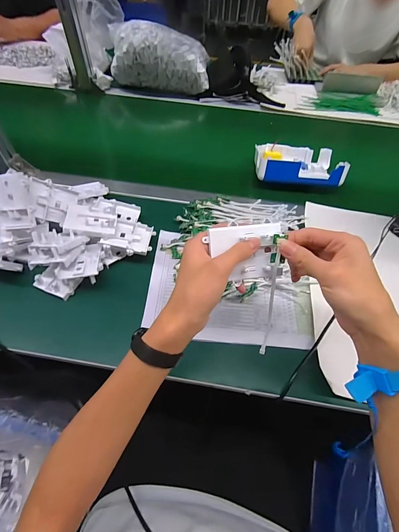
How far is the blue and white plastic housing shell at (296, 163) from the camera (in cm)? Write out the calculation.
Endpoints: (254, 162), (348, 169)
True size ≈ 21.8 cm
Apparent size = sqrt((348 - 254)^2 + (169 - 162)^2) = 94 px
Focal length ≈ 280 px
Distance from the camera = focal length * true size / apparent size = 280 * 21.8 / 94 = 64.9 cm
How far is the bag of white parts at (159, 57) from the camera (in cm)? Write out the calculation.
Endpoints: (114, 47), (209, 61)
True size ≈ 29.2 cm
Apparent size = sqrt((209 - 114)^2 + (61 - 47)^2) = 96 px
Distance from the camera = focal length * true size / apparent size = 280 * 29.2 / 96 = 85.2 cm
